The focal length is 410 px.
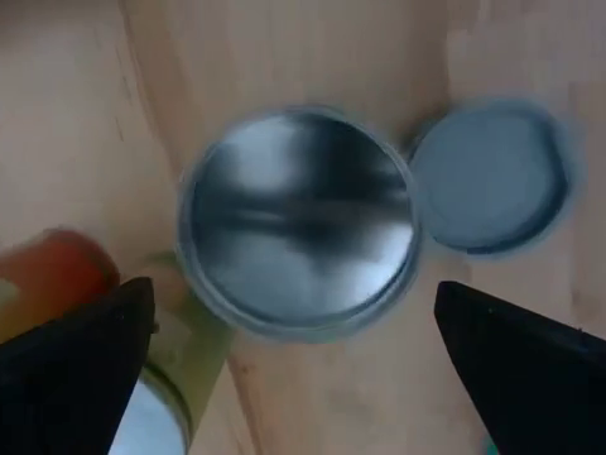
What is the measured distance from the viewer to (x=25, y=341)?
0.06 metres

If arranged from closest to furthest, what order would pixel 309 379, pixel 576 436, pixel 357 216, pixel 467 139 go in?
1. pixel 576 436
2. pixel 357 216
3. pixel 467 139
4. pixel 309 379

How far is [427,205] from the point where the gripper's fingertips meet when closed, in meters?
0.09

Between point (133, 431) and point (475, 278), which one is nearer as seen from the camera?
point (133, 431)

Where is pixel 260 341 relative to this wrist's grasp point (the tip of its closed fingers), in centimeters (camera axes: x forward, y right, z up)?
(11.8, -2.5, -4.4)

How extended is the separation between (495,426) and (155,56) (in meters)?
0.19

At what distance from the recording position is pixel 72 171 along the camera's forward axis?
8.06 inches

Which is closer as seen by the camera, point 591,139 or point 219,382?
point 591,139

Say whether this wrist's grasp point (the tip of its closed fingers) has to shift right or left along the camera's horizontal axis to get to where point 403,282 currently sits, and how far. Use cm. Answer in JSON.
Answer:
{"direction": "right", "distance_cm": 2.6}

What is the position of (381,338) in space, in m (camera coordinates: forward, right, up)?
(0.222, 0.042, -0.059)

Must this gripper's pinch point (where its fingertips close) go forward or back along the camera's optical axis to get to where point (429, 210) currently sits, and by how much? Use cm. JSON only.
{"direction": "forward", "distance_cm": 6.3}

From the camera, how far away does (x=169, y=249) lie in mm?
214

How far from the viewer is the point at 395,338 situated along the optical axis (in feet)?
0.73

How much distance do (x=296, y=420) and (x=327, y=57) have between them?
0.20 metres

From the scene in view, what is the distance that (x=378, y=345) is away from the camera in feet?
0.73

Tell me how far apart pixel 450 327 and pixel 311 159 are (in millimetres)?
55

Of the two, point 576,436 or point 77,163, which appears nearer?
point 576,436

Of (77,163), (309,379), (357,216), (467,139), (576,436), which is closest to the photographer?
(576,436)

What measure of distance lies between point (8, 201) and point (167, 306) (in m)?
0.12

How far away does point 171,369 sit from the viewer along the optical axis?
0.475 feet

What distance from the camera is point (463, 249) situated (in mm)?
175

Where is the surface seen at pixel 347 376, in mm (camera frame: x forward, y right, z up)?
(230, 25, -83)

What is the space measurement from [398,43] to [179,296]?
14.8 cm

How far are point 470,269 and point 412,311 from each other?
35 millimetres

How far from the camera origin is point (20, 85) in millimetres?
194

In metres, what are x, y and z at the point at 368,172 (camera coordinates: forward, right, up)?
(0.104, 0.016, 0.014)

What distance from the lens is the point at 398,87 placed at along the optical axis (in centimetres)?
18.7
